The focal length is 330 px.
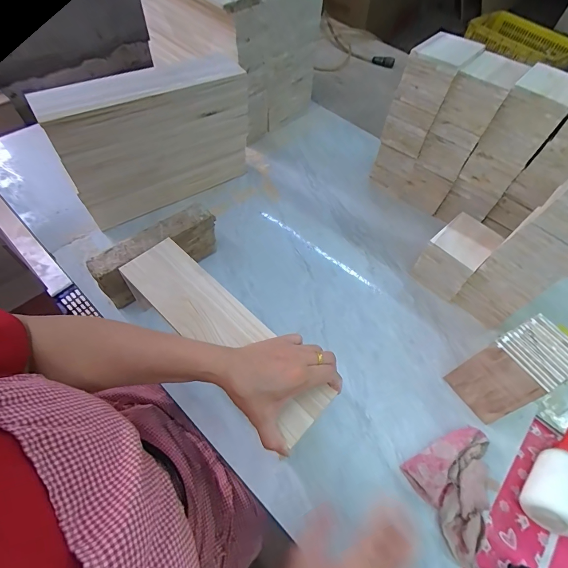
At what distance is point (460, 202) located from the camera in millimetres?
699

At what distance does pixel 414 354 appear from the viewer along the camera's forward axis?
22.51 inches

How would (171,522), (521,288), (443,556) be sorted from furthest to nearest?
(521,288) → (443,556) → (171,522)

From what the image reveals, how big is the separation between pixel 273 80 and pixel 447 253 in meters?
0.571

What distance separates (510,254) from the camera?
0.499 meters

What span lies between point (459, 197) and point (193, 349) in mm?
625

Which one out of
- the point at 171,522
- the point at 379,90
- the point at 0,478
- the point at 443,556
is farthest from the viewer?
the point at 379,90

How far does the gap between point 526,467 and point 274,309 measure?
1.481 feet

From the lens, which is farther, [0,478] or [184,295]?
[184,295]

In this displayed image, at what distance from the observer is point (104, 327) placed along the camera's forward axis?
0.360 m

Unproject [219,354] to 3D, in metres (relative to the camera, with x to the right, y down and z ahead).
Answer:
(-0.070, 0.077, 0.363)

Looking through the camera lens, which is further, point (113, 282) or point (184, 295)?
point (113, 282)

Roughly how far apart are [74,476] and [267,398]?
179mm

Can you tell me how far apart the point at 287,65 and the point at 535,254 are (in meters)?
0.669

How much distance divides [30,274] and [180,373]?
65.6 centimetres

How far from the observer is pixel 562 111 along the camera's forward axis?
50.9 cm

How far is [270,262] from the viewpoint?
64.1cm

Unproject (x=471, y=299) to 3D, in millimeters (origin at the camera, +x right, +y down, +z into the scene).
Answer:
(335, 27, 593)

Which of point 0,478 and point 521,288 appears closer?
point 0,478

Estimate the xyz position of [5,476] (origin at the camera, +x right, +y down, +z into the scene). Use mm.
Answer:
(-161, 111, 192)

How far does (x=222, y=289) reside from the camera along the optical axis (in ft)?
1.584

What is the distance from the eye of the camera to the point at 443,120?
613mm

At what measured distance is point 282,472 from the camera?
18.12 inches
